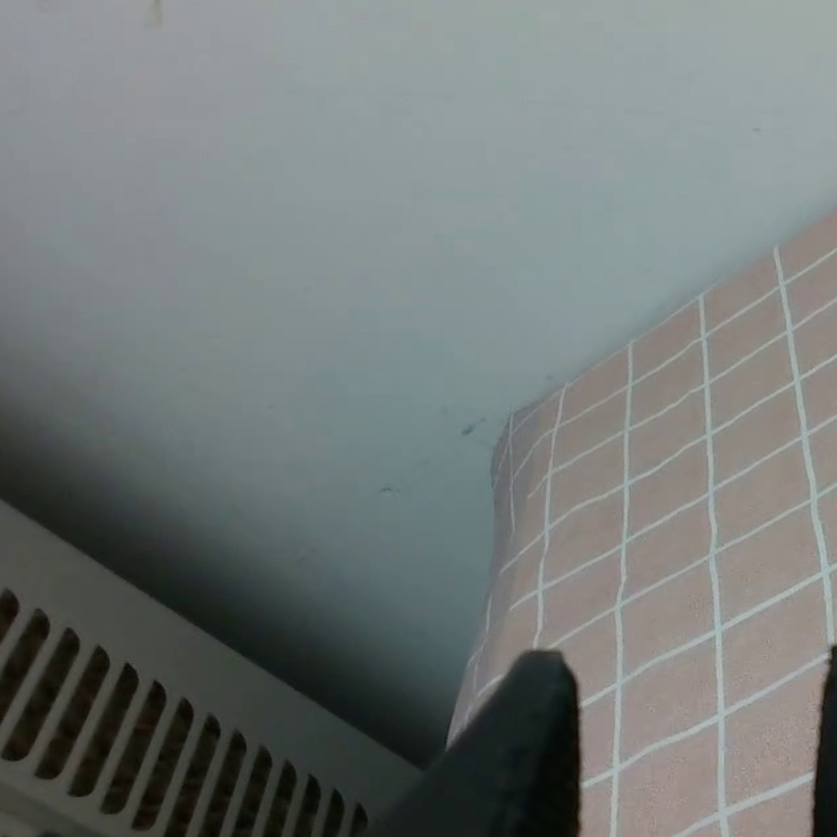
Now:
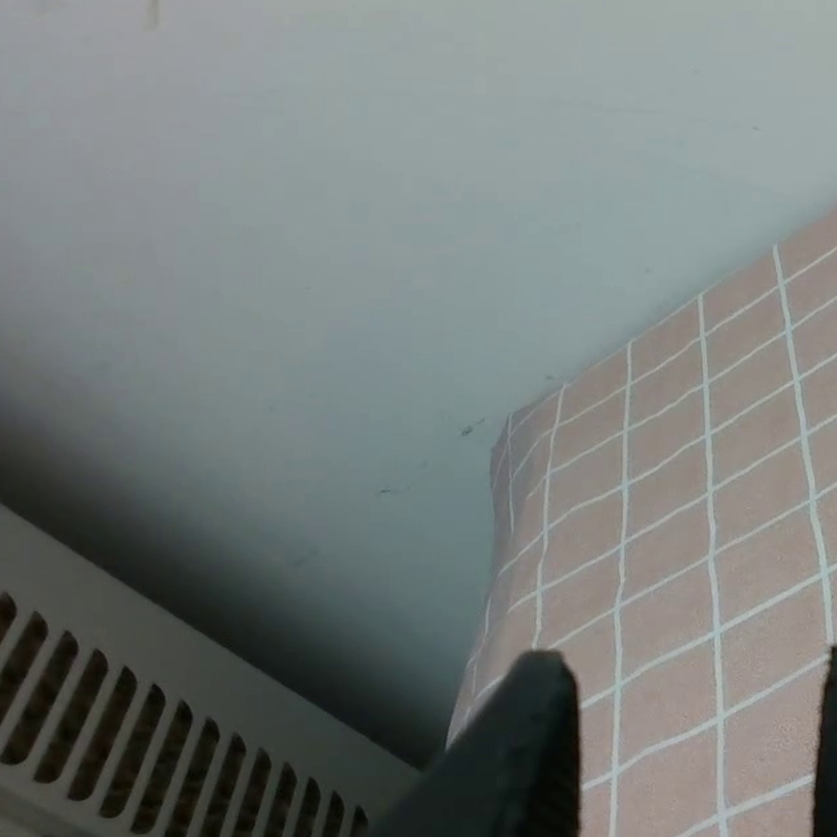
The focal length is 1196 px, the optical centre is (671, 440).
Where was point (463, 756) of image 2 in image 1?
on the gripper
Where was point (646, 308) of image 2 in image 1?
[647, 308]
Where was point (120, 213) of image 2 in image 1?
[122, 211]
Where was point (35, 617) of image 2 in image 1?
[37, 614]
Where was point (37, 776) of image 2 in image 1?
[39, 772]
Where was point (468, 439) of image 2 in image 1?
[468, 438]
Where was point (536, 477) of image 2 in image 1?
[536, 476]
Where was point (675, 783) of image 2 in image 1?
[676, 781]
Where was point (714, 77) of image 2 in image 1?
[715, 78]
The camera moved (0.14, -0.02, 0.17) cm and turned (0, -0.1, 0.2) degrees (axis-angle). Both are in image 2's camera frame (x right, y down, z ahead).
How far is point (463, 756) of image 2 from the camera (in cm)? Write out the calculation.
Same point in image 1: it moves with the camera, so can't triangulate
Depth ~ 9.3 cm
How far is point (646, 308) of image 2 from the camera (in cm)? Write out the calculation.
Same point in image 1: (647, 308)
Lens distortion: small
Without the rotation = (647, 308) rotated by (0, 0.1, -0.2) degrees = (649, 308)
Disparity in x = 649 - 646 = 3 px, too small to triangulate
Depth ~ 61.2 cm
